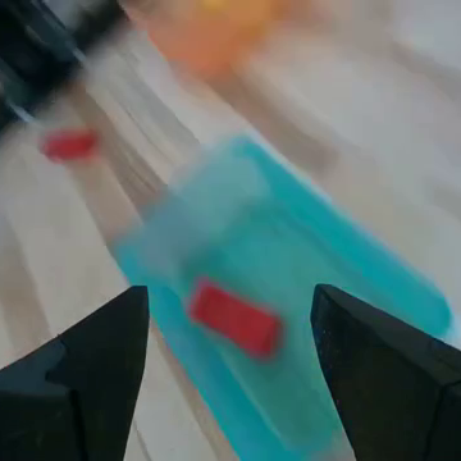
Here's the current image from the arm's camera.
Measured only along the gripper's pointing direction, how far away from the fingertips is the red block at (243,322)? about 5.7 in
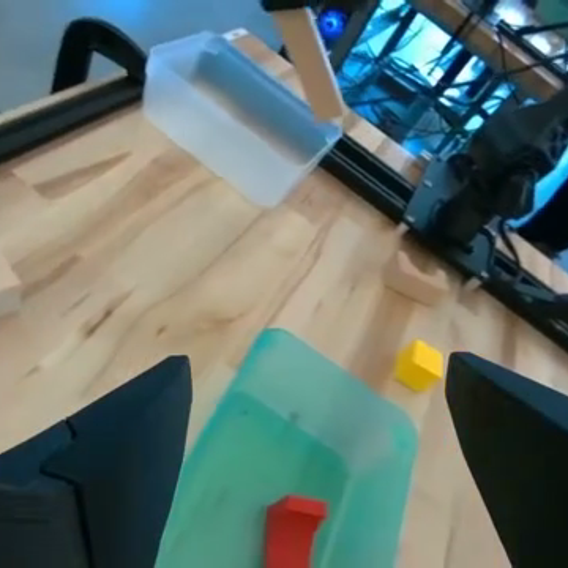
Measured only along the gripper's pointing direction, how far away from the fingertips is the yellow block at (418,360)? about 11.8 in
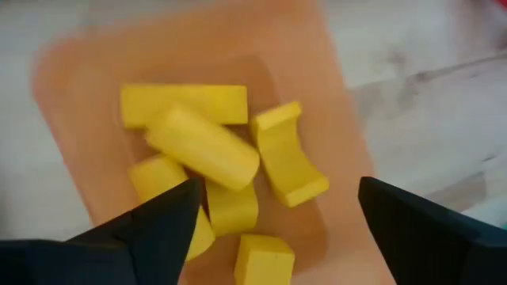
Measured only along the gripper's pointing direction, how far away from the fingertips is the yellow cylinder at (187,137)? about 1.3 in
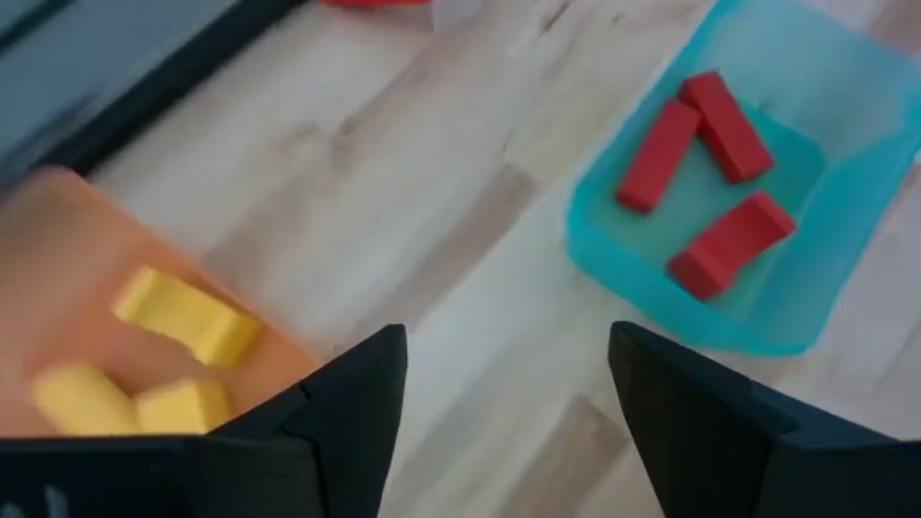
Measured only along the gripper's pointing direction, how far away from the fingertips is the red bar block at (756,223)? about 6.3 in
